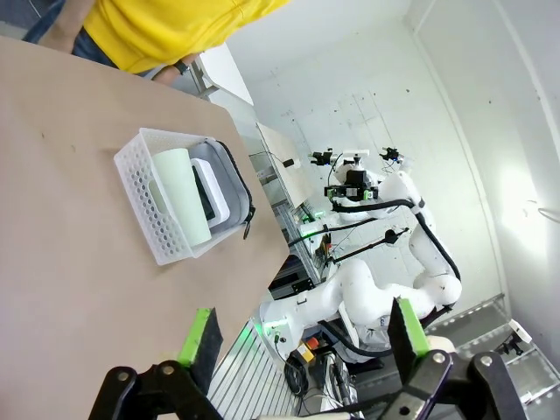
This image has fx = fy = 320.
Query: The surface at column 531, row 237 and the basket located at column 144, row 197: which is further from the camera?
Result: It's the surface at column 531, row 237.
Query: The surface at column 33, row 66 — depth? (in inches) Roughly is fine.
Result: It's roughly 13 in from the lens.
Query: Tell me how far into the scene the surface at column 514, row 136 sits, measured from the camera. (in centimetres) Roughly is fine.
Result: 213 cm.
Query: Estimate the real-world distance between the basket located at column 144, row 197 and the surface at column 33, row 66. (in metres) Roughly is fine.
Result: Around 0.28 m.
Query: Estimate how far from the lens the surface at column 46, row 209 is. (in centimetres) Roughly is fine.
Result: Maybe 31 cm.
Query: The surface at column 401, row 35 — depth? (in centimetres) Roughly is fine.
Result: I'd estimate 299 cm.
